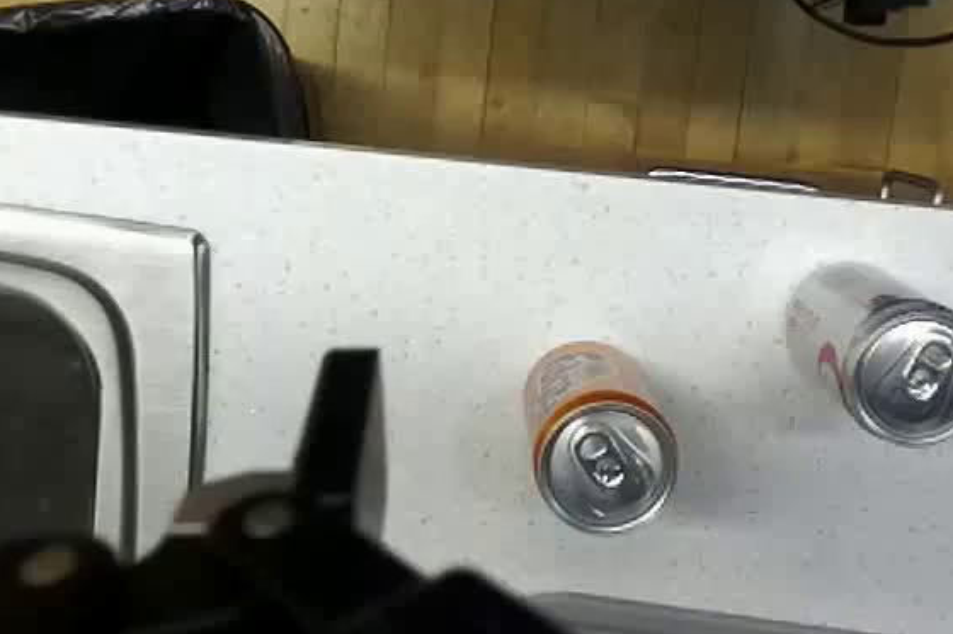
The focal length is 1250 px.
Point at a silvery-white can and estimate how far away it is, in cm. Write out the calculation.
Position in the image: (885, 345)
Opposite edges: (841, 402), (933, 302)
Span in pixels = √((933 − 841)² + (402 − 302)²) = 136 px
Actual span ≈ 5.0 cm
Depth = focal length × actual span / span in pixels = 1250 × 5.0 / 136 = 46.0 cm
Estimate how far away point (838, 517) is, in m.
0.59
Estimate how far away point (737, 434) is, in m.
0.58
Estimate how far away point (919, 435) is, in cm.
44.9
